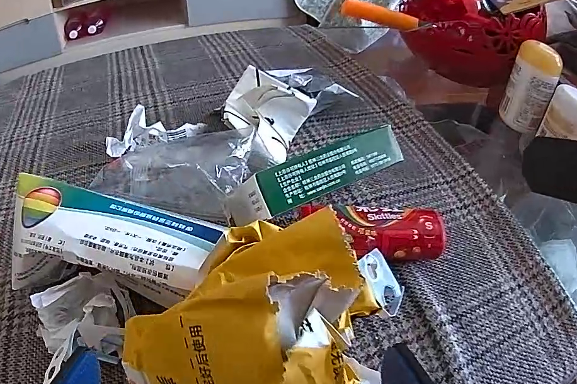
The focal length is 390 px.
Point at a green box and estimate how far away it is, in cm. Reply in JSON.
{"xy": [325, 173], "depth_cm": 19.9}
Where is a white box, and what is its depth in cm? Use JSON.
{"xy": [104, 237], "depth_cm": 17.2}
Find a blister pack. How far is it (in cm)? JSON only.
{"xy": [382, 282], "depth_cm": 19.1}
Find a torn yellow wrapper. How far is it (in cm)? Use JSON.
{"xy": [243, 362], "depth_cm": 10.8}
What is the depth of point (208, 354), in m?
0.11
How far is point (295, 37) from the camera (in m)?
0.46
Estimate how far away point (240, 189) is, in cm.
19.9
